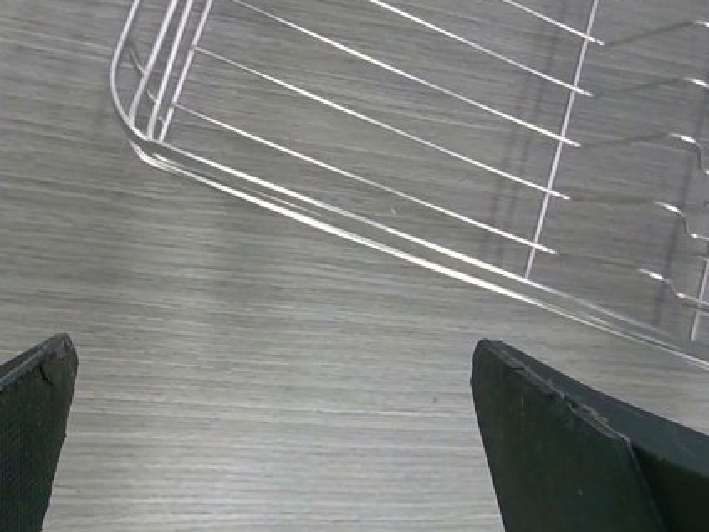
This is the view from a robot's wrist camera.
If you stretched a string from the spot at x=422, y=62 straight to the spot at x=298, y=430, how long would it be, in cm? Approx. 20.6 cm.
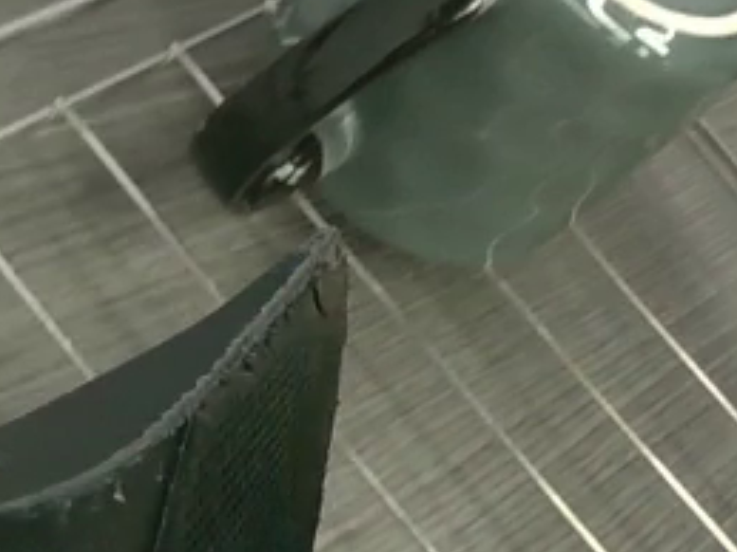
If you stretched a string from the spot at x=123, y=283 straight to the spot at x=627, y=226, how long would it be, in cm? Approx. 15.0 cm.
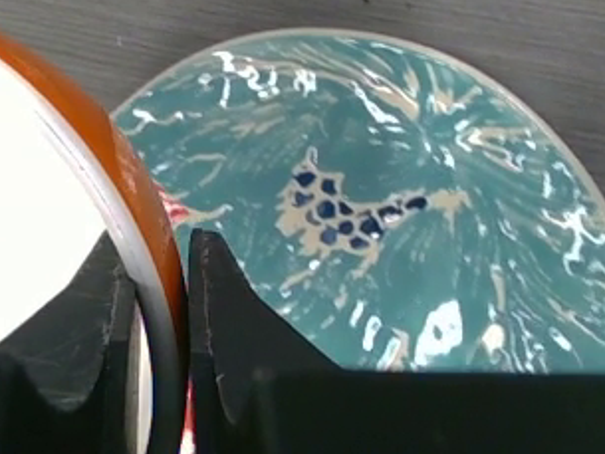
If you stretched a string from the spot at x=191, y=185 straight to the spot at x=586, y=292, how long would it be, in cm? Approx. 13.8 cm.
